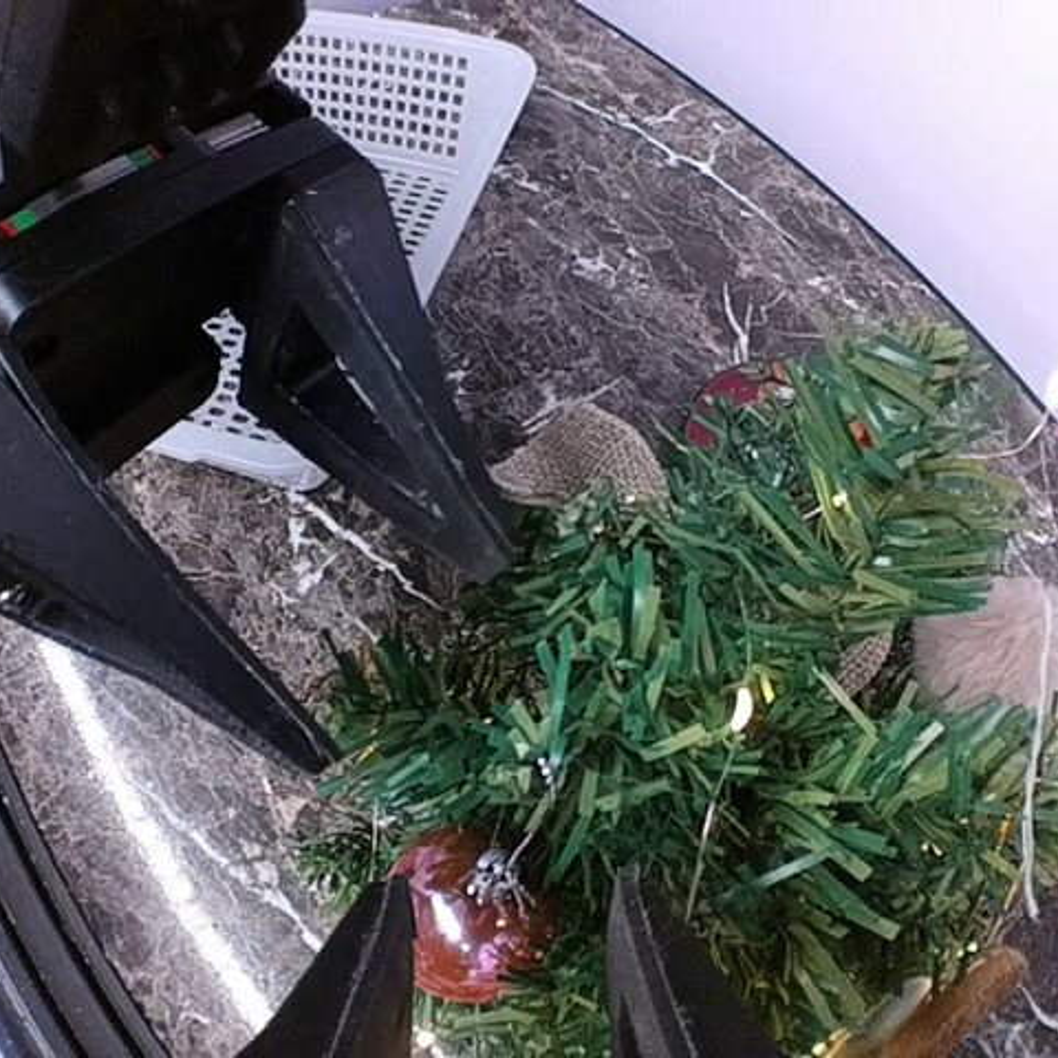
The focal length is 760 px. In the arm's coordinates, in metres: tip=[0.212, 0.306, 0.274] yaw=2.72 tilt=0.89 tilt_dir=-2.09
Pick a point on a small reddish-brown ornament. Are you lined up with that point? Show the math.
Small reddish-brown ornament: pixel (481, 926)
Spot straight below the gripper: (480, 896)
Offset right in the picture ≈ 0.000 m
Offset up in the picture ≈ -0.007 m
Picture right, in the arm's axes = (cos(yaw), sin(yaw)) = (cos(2.72), sin(2.72)) = (-0.912, 0.409)
Picture up, in the arm's axes = (-sin(yaw), cos(yaw)) = (-0.409, -0.912)
Move = offset right × picture right + offset up × picture up = 0.000 × (-0.912, 0.409) + (-0.007) × (-0.409, -0.912) = (0.003, 0.006) m
Goal = tip + move = (0.212, 0.306) + (0.003, 0.006) = (0.215, 0.312) m
Length of the move = √(0.003² + 0.006²) = 0.007 m
Lined up (within 0.02 m)? 0.007 < 0.02, so yes
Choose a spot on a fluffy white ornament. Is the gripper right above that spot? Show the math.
Fluffy white ornament: pixel (981, 655)
Spot straight below the gripper: (480, 896)
Offset right in the picture ≈ 0.114 m
Offset up in the picture ≈ 0.044 m
Picture right, in the arm's axes = (cos(yaw), sin(yaw)) = (cos(2.72), sin(2.72)) = (-0.912, 0.409)
Picture up, in the arm's axes = (-sin(yaw), cos(yaw)) = (-0.409, -0.912)
Move = offset right × picture right + offset up × picture up = 0.114 × (-0.912, 0.409) + 0.044 × (-0.409, -0.912) = (-0.122, 0.006) m
Goal = tip + move = (0.212, 0.306) + (-0.122, 0.006) = (0.090, 0.312) m
Length of the move = √((-0.122)² + 0.006²) = 0.122 m
Lined up (within 0.02 m)? 0.122 ≥ 0.02, so no
